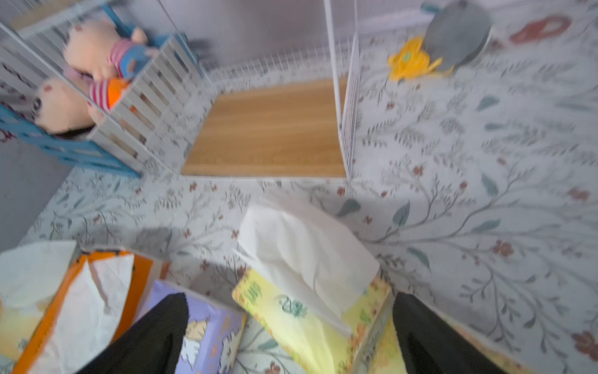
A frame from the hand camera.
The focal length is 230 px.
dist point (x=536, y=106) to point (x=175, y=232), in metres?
0.517
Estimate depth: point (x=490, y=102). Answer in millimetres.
307
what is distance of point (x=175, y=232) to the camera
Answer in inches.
13.7
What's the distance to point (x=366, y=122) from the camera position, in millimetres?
348
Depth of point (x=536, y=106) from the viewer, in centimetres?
28.8
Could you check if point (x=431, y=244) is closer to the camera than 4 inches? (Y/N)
N
